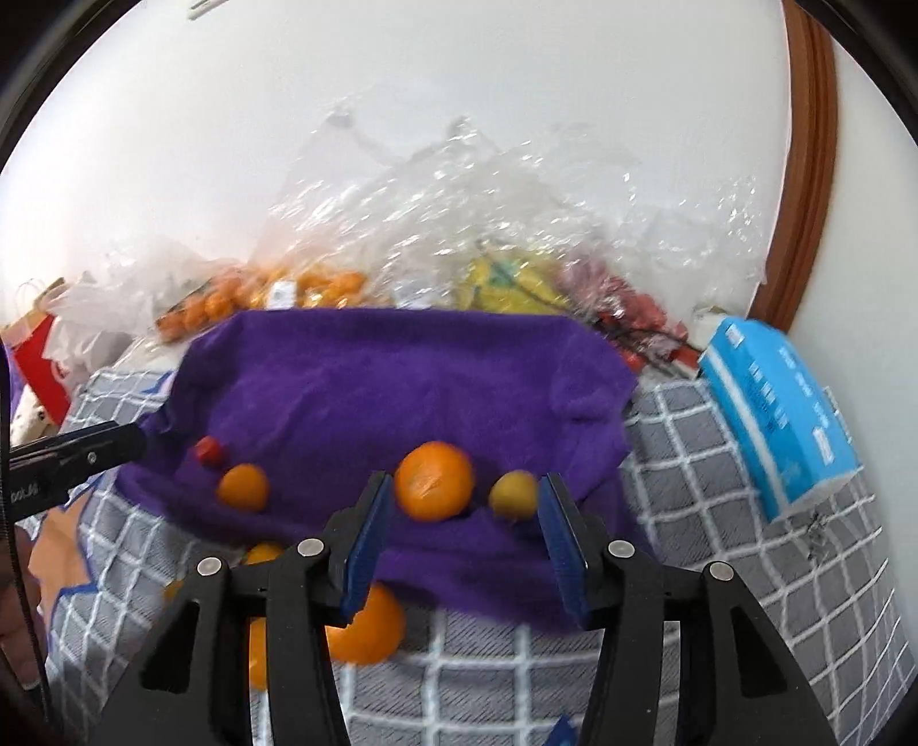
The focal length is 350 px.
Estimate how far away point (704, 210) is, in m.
0.298
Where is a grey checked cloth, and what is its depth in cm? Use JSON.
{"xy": [463, 679], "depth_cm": 12.6}
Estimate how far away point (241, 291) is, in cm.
38.3
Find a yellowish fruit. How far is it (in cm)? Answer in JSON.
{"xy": [514, 493], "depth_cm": 17.9}
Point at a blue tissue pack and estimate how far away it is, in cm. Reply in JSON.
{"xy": [760, 405], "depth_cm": 18.5}
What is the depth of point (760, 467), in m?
0.179
